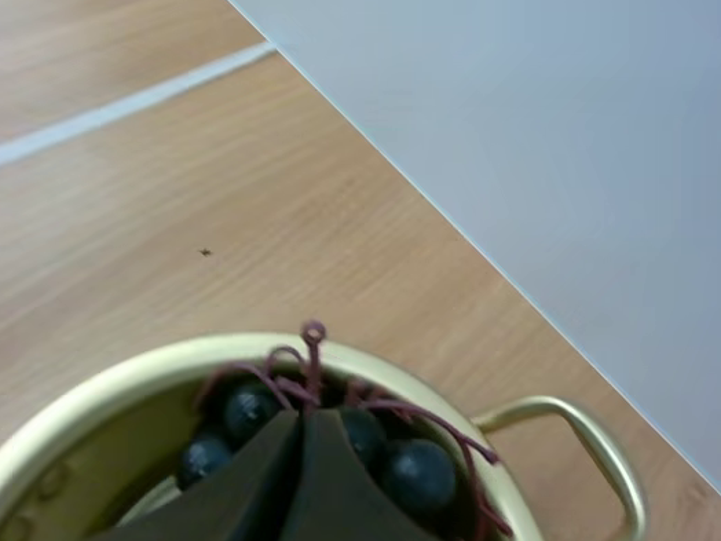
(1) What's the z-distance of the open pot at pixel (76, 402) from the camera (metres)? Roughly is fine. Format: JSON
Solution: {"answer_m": 0.14}
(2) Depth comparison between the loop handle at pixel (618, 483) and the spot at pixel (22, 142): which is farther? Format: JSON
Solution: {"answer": "spot at pixel (22, 142)"}
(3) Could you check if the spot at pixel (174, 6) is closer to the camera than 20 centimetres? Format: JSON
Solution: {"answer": false}
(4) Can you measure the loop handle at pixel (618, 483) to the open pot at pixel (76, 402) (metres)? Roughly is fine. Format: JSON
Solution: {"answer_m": 0.22}
